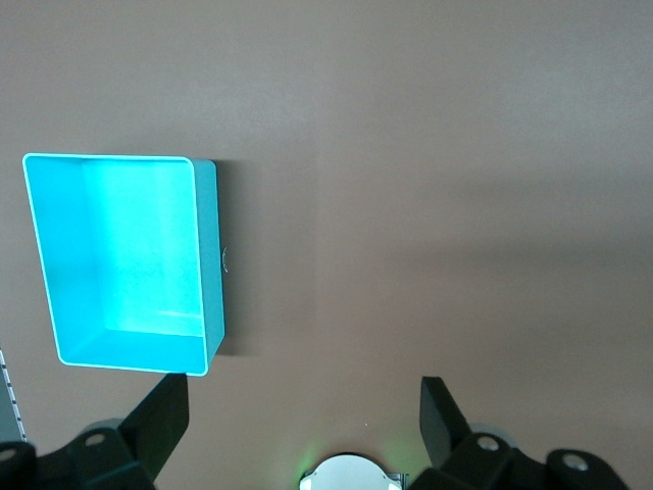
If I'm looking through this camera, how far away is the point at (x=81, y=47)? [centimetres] 57.9 centimetres
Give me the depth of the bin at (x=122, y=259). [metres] 0.662 metres
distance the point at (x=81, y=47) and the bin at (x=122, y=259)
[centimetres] 32.7 centimetres
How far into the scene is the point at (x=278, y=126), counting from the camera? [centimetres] 58.2 centimetres
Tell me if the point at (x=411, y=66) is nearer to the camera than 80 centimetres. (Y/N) Y
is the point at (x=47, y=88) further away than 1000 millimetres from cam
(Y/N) N
